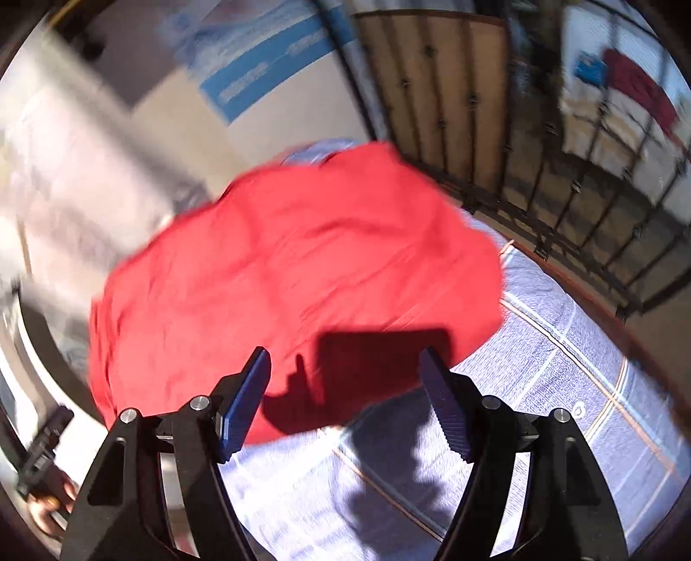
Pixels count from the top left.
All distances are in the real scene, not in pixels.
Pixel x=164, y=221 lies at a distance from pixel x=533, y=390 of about 697 millimetres.
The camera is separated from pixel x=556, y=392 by 283 millimetres.
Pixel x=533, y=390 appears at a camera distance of 302 millimetres.
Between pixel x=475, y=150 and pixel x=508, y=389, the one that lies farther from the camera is pixel x=475, y=150.
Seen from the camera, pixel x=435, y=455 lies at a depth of 325 millimetres.
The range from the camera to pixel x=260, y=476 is 390 millimetres.
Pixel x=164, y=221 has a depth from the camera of 417 millimetres.
